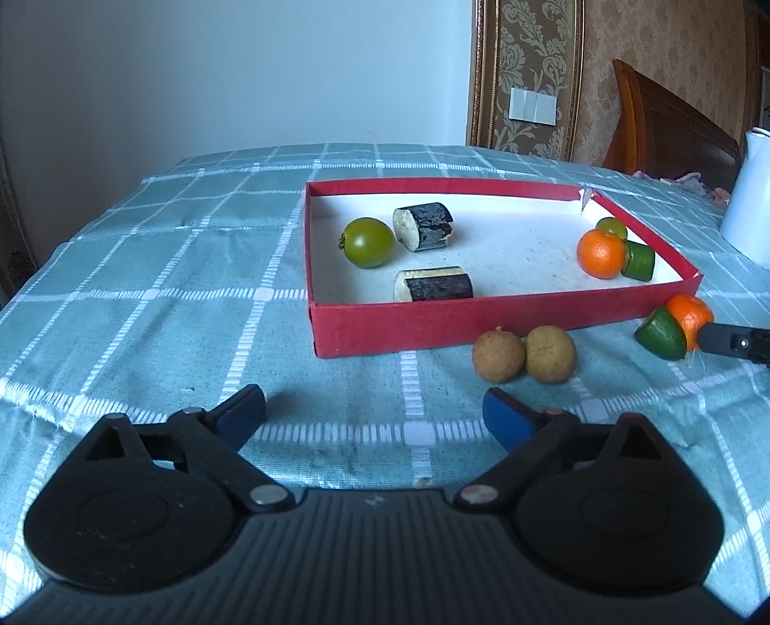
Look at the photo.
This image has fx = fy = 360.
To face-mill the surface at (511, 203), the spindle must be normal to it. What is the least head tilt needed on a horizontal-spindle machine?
35°.
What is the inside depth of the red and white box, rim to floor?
3 centimeters.
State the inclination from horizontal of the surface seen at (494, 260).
2°.
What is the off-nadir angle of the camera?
52°.
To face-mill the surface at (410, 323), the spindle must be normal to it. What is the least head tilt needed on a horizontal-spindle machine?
6°.
